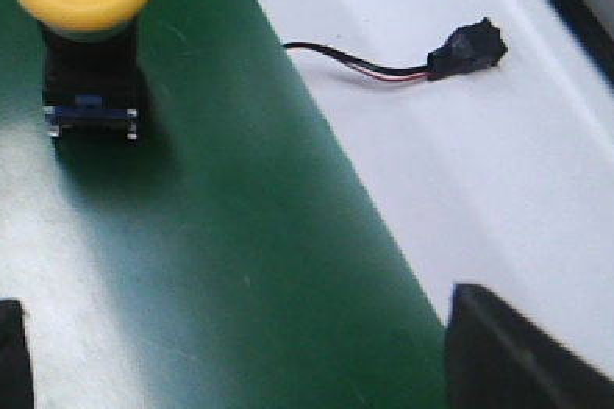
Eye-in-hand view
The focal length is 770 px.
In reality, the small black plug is 21 millimeters wide.
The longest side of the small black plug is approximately 39 millimeters.
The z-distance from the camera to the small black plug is 371 millimeters.
